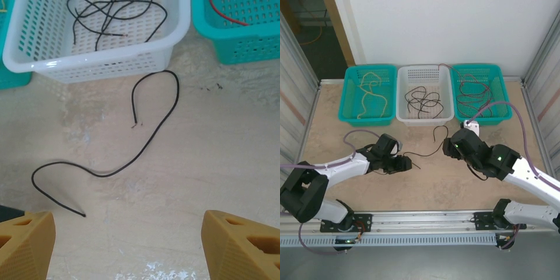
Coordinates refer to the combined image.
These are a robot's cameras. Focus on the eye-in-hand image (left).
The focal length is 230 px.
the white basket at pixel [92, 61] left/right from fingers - Left by 4.5 cm
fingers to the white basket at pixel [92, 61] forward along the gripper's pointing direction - 22.7 cm
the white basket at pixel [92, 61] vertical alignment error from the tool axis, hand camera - Up by 3.0 cm
